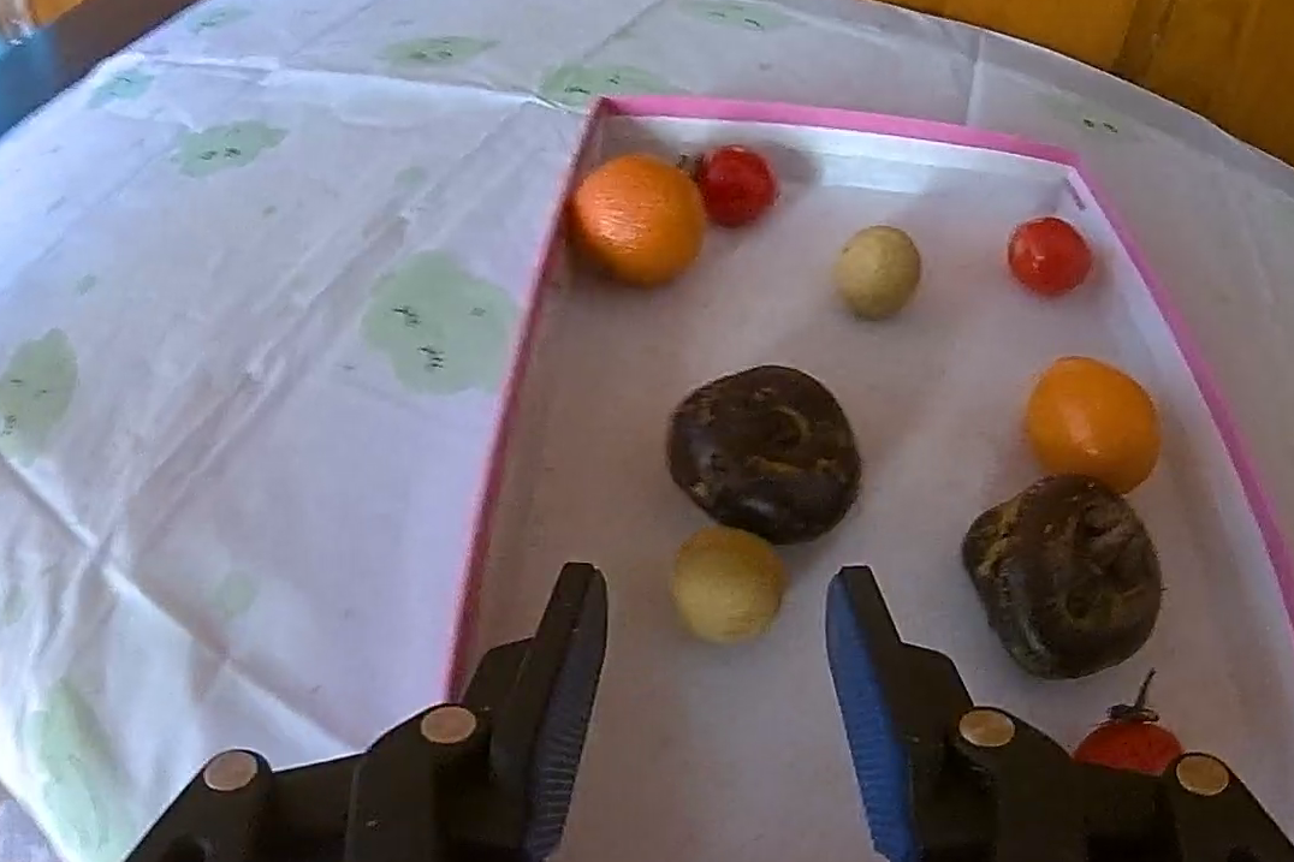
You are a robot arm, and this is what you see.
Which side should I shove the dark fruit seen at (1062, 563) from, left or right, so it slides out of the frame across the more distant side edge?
right

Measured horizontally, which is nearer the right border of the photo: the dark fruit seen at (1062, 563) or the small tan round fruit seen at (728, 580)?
the dark fruit

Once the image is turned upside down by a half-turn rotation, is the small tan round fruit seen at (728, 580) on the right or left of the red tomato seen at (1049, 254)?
right

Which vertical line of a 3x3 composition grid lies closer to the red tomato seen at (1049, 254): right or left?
right

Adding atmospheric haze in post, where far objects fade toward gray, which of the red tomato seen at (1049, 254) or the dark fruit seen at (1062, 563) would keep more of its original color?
the dark fruit

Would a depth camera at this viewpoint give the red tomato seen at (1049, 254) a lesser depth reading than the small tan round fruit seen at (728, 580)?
no

